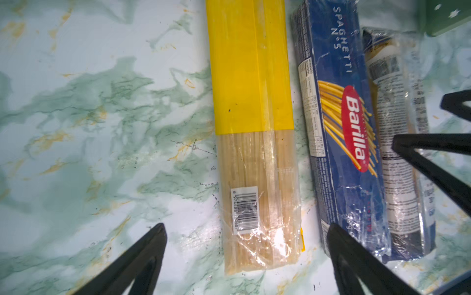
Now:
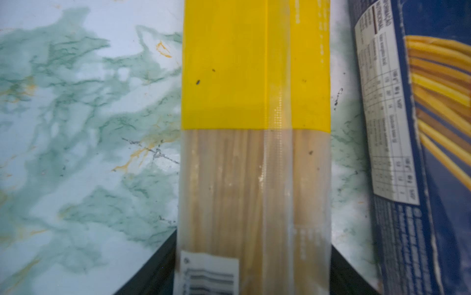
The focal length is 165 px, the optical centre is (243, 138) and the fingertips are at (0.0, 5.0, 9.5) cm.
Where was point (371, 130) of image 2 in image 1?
[307, 123]
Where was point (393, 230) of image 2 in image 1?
[317, 170]
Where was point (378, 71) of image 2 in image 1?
[308, 95]
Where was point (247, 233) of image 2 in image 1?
[259, 174]
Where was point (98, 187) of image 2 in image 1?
[160, 171]
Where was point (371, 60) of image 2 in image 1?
[305, 88]
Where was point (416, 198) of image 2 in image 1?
[324, 153]
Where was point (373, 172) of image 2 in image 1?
[309, 145]
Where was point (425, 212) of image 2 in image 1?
[327, 159]
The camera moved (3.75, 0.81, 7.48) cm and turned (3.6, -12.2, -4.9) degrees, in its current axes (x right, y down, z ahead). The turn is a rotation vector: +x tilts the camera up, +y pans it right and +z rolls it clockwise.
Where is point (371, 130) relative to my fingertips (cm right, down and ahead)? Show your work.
Match in image 1: (307, 123)
Lens distortion: small
Without the rotation = (307, 123) rotated by (-3.6, 12.2, 4.9) degrees = (352, 140)
Parallax in x = 352 - 371 = -19 px
Pixels from centre = 352 - 243 = 109 px
Depth = (focal length × move right - pixels from centre × move ahead) / parallax = (165 × 3.75 - 109 × 7.48) / (-19) = (618.75 - 815.32) / (-19) = -196.57 / (-19) = 10.3 cm
Right of the camera = (x - centre x) × depth / focal length = (371 - 243) × 10.3 / 165 = 8.0 cm
Down from the camera = (y - centre y) × depth / focal length = (130 - 138) × 10.3 / 165 = -0.5 cm
From the fingertips = (right, down, depth) - fingertips = (8.0, -0.5, 10.3) - (0.0, 5.0, 9.5) = (8.0, -5.5, 0.8) cm
Between the fingers? no
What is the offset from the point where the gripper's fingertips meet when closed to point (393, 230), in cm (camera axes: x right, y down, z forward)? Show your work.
Match in image 1: (317, 170)
Lens distortion: small
Without the rotation = (317, 170) rotated by (-3.6, 12.2, 4.9) degrees = (362, 195)
Parallax in y = 195 - 230 = -35 px
Pixels from centre = 195 - 138 = 57 px
Depth = (focal length × move down - pixels from centre × move ahead) / parallax = (165 × 0.81 - 57 × 7.48) / (-35) = (133.65 - 426.36) / (-35) = -292.71 / (-35) = 8.4 cm
Right of the camera ≈ 7.7 cm
Down from the camera ≈ 4.4 cm
From the fingertips = (right, down, depth) - fingertips = (7.7, 4.4, 8.4) - (0.0, 5.0, 9.5) = (7.7, -0.6, -1.1) cm
Between the fingers? no
